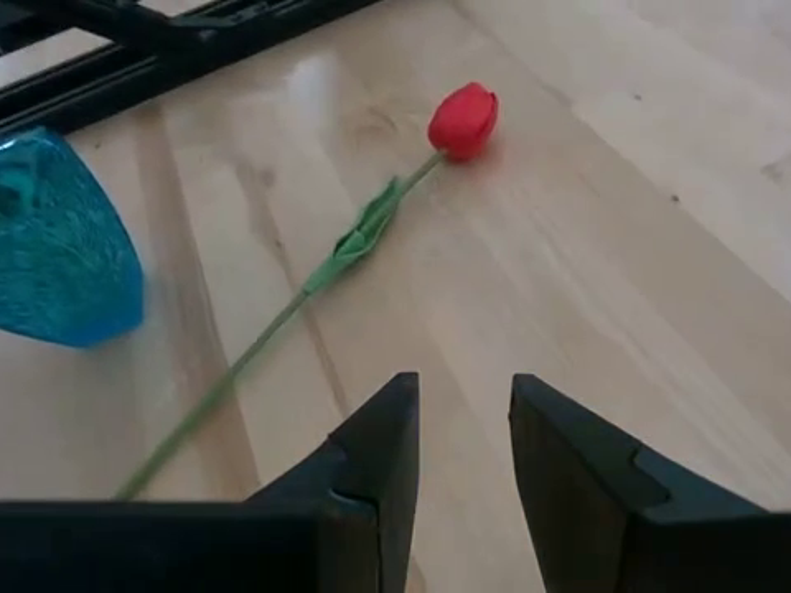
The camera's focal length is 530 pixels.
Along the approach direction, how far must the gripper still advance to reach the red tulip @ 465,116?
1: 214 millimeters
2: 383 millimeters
1
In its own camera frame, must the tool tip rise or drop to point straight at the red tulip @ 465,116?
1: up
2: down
1
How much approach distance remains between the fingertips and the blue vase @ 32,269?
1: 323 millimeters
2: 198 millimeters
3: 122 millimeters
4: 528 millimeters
3
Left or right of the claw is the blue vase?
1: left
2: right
1
